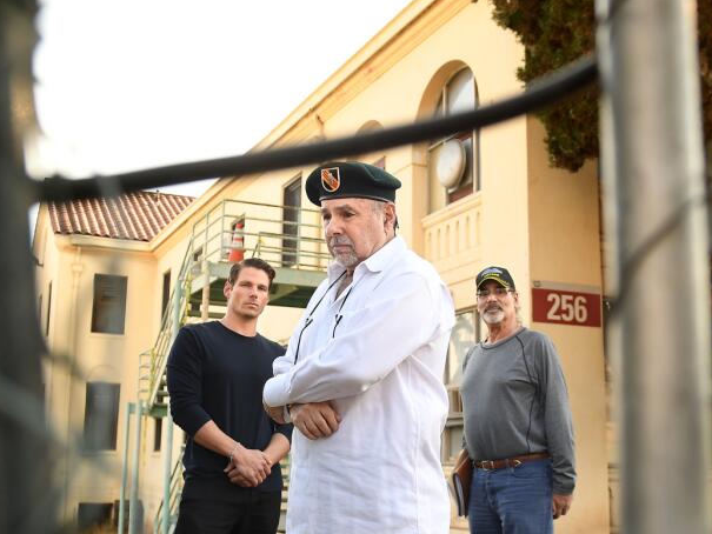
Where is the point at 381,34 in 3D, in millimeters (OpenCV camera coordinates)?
(342, -3040, 12798)

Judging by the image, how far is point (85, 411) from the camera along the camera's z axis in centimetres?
73

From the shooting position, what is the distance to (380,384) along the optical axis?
2.92 m

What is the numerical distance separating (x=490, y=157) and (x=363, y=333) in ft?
27.3

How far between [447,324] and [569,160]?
23.2 feet

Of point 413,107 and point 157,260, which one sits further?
point 157,260

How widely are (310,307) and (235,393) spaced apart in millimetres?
843

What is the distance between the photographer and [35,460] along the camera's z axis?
572 mm

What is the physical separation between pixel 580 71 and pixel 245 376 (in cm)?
345

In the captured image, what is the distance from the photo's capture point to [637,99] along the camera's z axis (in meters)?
0.73

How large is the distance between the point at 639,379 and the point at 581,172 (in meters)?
10.2

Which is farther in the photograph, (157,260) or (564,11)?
(157,260)

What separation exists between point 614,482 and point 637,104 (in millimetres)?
10264

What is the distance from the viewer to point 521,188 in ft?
34.0

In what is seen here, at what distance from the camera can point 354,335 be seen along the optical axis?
2.84 metres

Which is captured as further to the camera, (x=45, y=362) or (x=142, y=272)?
(x=142, y=272)

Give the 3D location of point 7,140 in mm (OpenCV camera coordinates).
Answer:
(-211, -77, 597)

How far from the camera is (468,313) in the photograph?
10874 mm

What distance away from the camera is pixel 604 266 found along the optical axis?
34.8 ft

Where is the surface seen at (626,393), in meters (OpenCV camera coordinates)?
(0.20, 0.09, 0.72)

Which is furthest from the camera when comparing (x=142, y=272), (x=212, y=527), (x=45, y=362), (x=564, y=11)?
(x=142, y=272)

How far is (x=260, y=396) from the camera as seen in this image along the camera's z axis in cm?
430

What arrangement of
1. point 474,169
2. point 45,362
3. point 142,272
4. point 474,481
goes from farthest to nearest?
point 142,272
point 474,169
point 474,481
point 45,362
